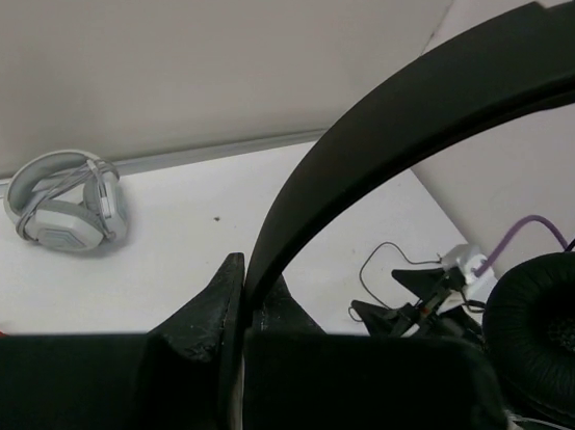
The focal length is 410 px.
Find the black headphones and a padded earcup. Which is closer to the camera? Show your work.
Black headphones: at (533, 59), depth: about 5.7 cm
Padded earcup: at (545, 306), depth: about 15.8 cm
Depths: 5.7 < 15.8
Closer: black headphones
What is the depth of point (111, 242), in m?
0.694
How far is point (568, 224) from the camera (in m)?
0.739
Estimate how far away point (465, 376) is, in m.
0.032
